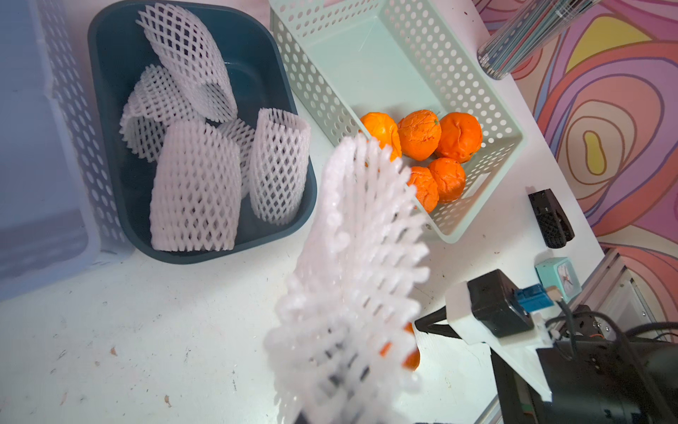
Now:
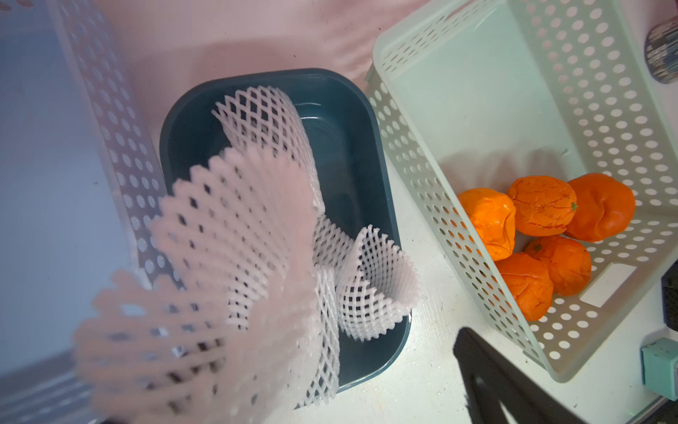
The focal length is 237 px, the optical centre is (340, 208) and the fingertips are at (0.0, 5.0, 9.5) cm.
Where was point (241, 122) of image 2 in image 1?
[159, 23]
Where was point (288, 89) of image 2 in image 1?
[203, 20]
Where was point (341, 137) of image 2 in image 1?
[258, 78]
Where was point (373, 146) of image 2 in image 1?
[276, 67]
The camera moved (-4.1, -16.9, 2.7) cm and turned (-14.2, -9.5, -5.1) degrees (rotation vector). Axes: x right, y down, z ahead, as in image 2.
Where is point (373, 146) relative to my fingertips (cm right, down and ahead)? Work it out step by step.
In image 1: (276, 67)
Lens distortion: small
Without the rotation = (276, 67) rotated by (14.2, 9.5, 5.1) degrees = (326, -27)
Parallax in y = -27 - 146 = -173 px
Pixels from centre = -27 - 208 = -235 px
Depth = (focal length * move down - pixels from centre * move ahead) / parallax = (237 * (-16.9) - (-235) * 2.7) / (-173) = (-4005.3 - (-634.5)) / (-173) = -3370.8 / (-173) = 19.5 cm
Right of the camera ≈ 2.7 cm
Down from the camera ≈ -4.8 cm
From the fingertips = (right, down, depth) - fingertips = (2.7, -4.8, 19.5) - (0.0, 5.0, 9.5) = (2.7, -9.8, 10.0) cm
Between the fingers? no
